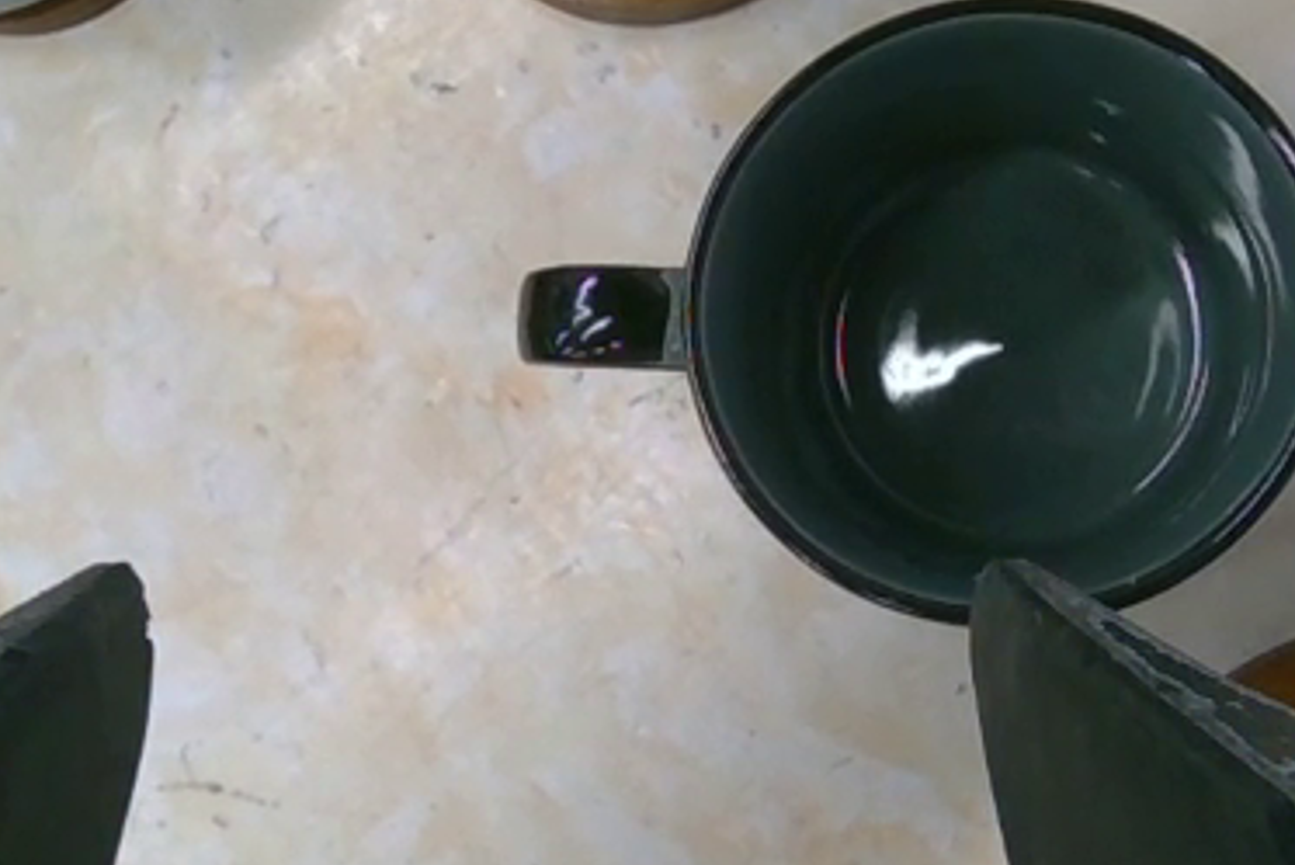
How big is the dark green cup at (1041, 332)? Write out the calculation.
Real size ≈ 9.0 cm
Edge pixels: (751, 124), (1273, 499)
Size in pixels = √((1273 − 751)² + (499 − 124)²) = 643 px
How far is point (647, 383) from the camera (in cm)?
32.5
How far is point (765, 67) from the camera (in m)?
0.32
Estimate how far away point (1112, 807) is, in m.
0.11
